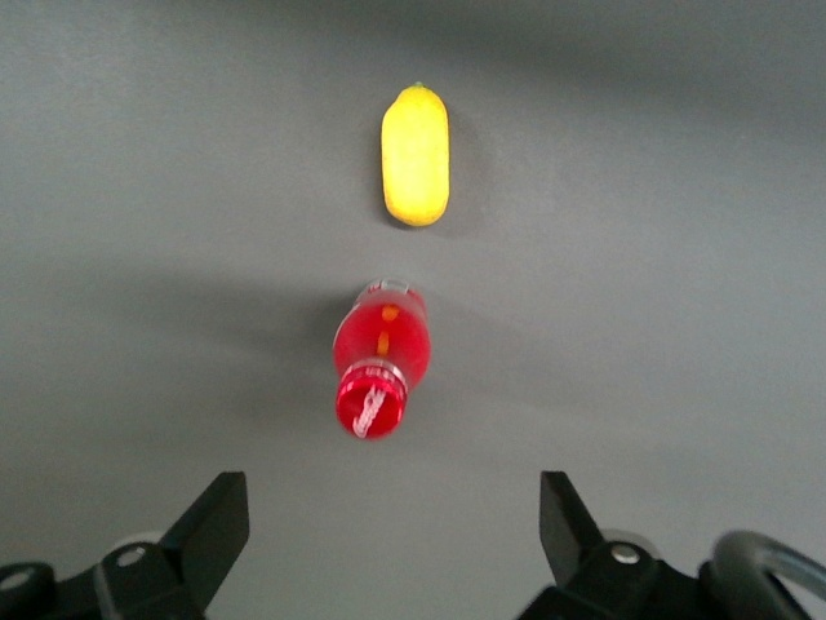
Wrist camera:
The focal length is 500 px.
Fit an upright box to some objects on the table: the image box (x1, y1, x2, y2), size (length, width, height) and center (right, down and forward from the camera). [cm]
red bottle: [333, 279, 431, 439]; [4.3, 3.9, 17.5]; [-1.5, 1.1, 26.8] cm

